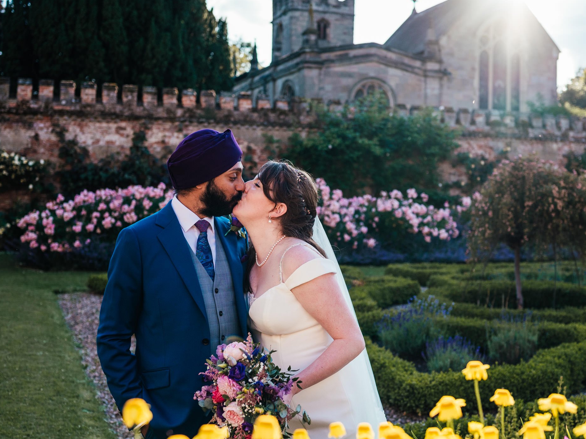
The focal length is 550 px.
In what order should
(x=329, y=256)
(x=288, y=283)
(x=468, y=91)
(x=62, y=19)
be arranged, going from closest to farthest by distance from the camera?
(x=288, y=283) → (x=329, y=256) → (x=62, y=19) → (x=468, y=91)

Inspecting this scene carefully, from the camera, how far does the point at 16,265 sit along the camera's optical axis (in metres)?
11.7

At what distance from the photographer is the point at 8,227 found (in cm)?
1401

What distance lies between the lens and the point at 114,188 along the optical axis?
48.9 ft

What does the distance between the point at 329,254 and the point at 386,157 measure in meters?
13.9

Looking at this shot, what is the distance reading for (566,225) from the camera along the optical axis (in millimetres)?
6872

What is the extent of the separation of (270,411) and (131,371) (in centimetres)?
73

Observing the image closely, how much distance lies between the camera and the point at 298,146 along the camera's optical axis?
15823 mm

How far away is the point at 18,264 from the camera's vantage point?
11.7m

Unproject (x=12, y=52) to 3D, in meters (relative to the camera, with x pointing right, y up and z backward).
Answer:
(-8.88, 5.31, -18.20)

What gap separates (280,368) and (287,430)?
0.30 metres

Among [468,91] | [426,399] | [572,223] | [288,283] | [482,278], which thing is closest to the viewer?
[288,283]

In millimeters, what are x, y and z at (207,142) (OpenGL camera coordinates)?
(-390, 354, -2567)

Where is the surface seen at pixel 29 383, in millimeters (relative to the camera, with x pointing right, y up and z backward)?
(-2307, -1438, -4990)

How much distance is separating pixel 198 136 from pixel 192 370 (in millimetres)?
1051

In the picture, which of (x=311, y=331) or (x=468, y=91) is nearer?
(x=311, y=331)

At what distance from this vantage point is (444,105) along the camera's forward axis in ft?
75.2

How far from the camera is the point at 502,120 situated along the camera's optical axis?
17882 mm

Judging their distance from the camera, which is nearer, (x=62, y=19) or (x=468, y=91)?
(x=62, y=19)

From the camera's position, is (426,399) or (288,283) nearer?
(288,283)

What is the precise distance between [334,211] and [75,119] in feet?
25.0

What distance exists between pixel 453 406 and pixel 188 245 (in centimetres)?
147

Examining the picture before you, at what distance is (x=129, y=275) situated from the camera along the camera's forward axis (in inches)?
94.6
